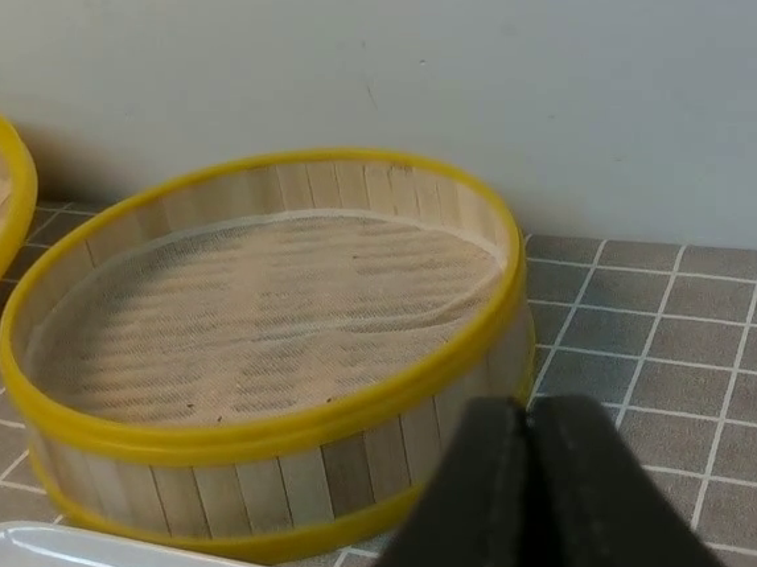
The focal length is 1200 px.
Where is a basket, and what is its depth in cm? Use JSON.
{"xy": [259, 333], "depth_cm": 63.1}
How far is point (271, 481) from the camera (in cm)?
50.7
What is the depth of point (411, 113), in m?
0.711
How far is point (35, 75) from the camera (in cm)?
79.2
